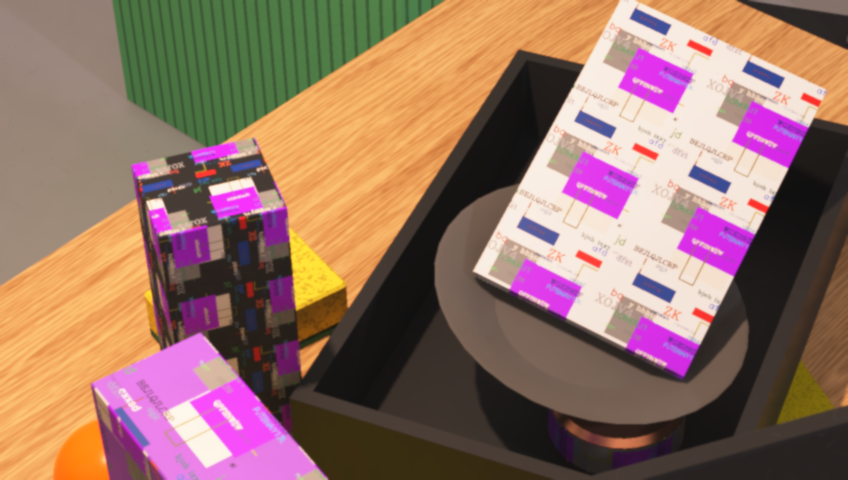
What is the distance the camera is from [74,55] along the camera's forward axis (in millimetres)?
2737

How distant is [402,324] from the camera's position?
3.938ft

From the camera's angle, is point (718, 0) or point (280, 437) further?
point (718, 0)

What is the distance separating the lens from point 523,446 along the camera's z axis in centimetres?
113.2

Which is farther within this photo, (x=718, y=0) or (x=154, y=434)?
(x=718, y=0)

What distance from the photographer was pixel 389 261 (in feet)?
3.792

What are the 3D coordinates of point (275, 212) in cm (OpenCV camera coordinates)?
(-8.2, -1.5, 99.4)

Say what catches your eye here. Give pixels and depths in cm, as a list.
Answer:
- box (223, 263): 100.4 cm

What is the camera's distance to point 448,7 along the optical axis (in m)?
1.503

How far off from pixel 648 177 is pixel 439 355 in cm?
18.2

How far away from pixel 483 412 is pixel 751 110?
0.844ft

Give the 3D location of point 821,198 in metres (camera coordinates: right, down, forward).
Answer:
(0.283, -0.030, 1.290)

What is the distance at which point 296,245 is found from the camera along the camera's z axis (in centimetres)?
122.4

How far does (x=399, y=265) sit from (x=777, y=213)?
0.989 feet

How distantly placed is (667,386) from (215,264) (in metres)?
0.295

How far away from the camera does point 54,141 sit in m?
2.580

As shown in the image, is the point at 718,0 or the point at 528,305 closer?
the point at 528,305

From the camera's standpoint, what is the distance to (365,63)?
4.741 ft
